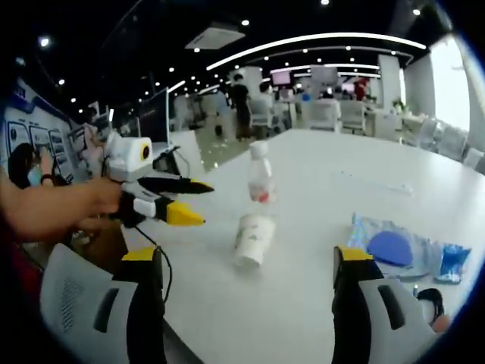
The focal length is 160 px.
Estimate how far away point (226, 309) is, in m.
0.186
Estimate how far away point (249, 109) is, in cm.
289.9
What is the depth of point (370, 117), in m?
2.092
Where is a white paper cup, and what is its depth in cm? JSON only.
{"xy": [256, 227], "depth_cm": 26.0}
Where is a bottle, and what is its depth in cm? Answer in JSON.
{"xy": [261, 180], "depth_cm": 29.7}
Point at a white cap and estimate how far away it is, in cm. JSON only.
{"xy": [258, 148], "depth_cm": 27.7}
